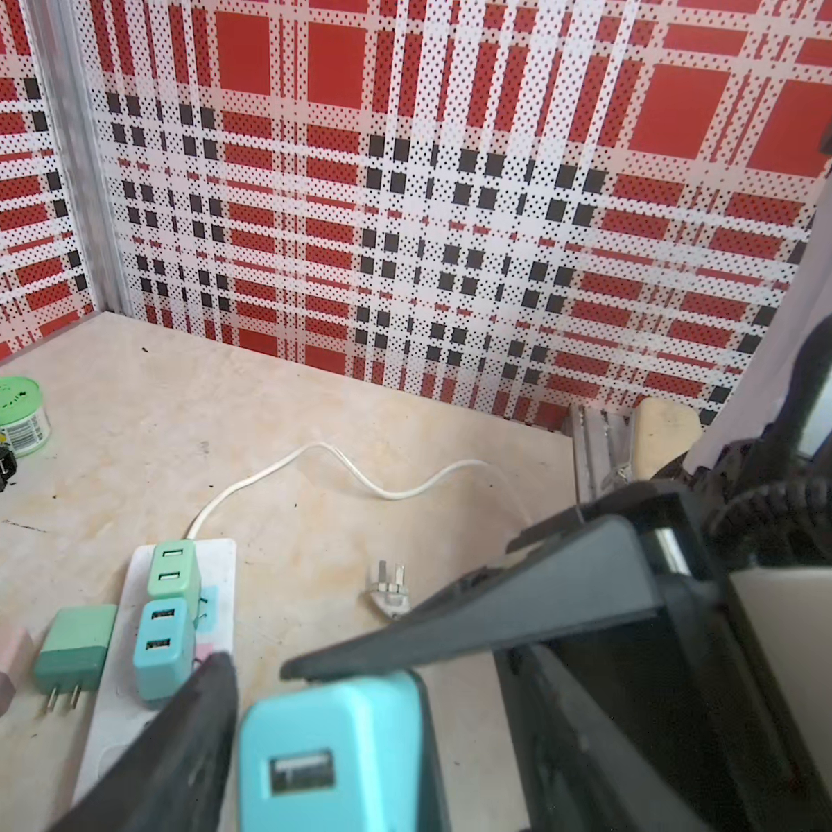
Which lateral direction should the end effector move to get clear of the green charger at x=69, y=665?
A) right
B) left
A

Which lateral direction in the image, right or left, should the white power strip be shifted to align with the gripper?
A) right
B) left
A

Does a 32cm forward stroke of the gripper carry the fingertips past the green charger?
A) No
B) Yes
B

